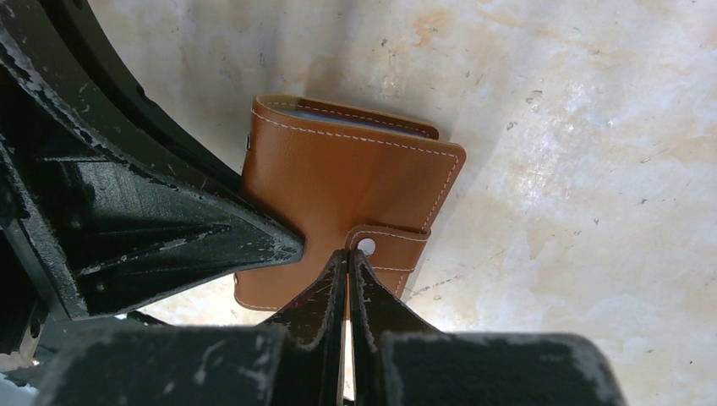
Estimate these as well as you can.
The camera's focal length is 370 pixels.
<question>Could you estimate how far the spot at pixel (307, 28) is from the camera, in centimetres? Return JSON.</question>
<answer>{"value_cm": 15.1}</answer>
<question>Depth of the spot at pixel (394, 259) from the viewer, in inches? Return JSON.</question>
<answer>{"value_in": 6.4}</answer>
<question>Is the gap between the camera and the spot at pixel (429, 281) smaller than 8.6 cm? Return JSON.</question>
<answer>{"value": false}</answer>
